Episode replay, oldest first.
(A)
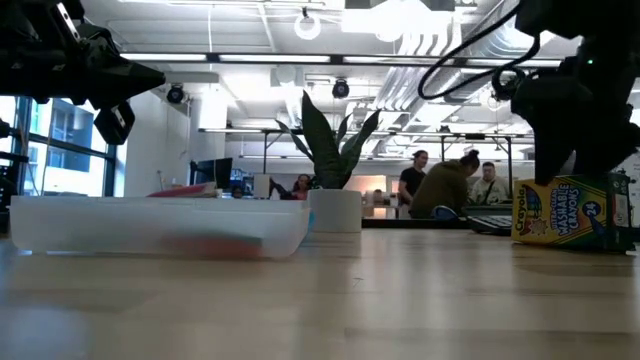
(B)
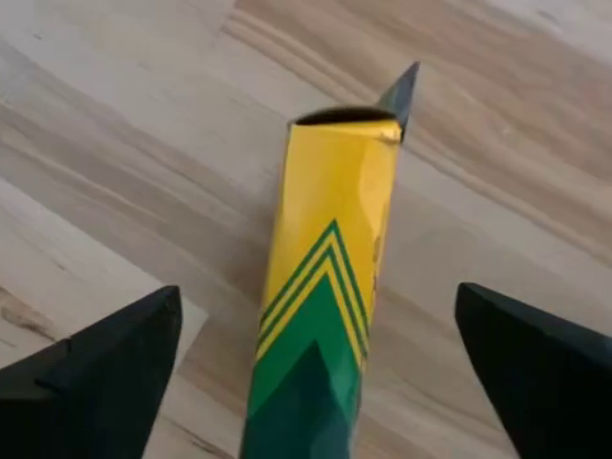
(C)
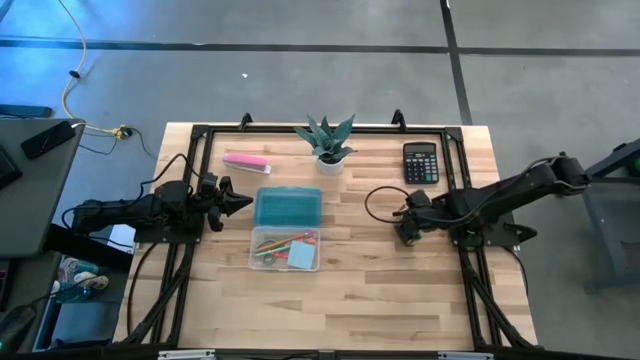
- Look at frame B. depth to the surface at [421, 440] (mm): 170
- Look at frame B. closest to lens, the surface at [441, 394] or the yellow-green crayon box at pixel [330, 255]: yellow-green crayon box at pixel [330, 255]
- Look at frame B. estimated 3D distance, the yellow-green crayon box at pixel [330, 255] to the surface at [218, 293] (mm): 98
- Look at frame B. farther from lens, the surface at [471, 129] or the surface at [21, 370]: surface at [471, 129]
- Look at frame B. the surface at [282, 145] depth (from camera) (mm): 168
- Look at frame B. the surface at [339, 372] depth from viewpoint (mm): 90
